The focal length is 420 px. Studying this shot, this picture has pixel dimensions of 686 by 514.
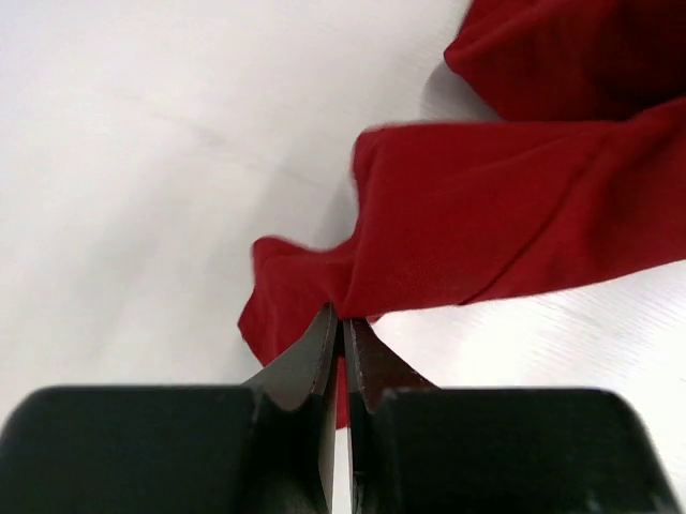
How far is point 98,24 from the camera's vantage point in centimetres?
32.9

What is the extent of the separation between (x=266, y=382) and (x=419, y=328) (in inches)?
9.45

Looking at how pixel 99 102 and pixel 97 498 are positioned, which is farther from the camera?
pixel 99 102

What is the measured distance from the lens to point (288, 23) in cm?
32.4

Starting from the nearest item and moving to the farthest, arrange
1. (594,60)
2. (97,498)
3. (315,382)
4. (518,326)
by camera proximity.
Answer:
1. (97,498)
2. (315,382)
3. (594,60)
4. (518,326)

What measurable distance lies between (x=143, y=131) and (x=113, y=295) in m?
0.128

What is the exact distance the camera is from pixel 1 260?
318mm

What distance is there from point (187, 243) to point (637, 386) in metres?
0.349

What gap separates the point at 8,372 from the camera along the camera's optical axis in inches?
12.31

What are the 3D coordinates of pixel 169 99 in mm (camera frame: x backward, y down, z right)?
(-323, -128, -136)

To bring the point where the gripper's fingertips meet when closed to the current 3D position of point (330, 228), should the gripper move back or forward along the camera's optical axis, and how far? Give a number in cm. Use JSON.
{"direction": "forward", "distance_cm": 16.4}

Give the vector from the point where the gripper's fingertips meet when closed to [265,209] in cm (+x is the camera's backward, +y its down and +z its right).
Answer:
(-16.7, -5.8, -5.9)

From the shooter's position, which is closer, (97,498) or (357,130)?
(97,498)

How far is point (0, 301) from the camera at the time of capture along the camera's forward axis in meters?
0.316

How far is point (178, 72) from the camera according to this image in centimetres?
32.4

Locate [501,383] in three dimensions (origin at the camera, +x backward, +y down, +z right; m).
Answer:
(-0.304, 0.087, 0.113)

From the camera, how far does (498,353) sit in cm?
30.5

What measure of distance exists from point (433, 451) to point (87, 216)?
357 mm

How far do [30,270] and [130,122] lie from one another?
136 mm

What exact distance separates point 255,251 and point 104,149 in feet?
0.484

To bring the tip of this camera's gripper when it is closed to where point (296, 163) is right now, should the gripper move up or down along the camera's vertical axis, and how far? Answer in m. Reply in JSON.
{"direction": "up", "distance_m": 0.093}

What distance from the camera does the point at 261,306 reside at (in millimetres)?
291

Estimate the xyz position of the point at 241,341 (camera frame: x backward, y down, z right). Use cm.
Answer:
(-31.1, 5.7, -7.7)

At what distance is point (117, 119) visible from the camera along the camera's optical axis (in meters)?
0.323

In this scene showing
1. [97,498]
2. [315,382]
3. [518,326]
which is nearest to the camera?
[97,498]

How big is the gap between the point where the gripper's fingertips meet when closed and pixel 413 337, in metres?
0.170
